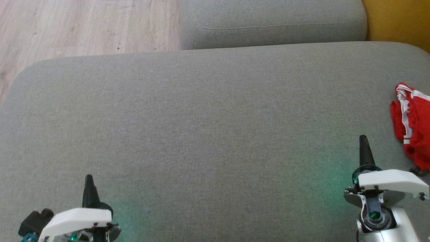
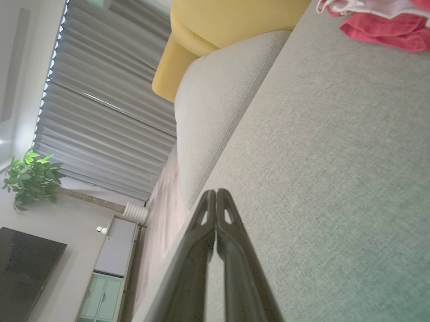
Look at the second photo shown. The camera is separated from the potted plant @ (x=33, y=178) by 2.91 m.
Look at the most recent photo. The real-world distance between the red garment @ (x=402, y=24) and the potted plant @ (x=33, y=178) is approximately 3.80 m.
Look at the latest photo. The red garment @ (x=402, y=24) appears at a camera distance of 0.15 m.
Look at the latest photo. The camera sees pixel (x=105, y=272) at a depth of 2.19 m.
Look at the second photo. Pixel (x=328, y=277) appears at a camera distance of 0.13 m.
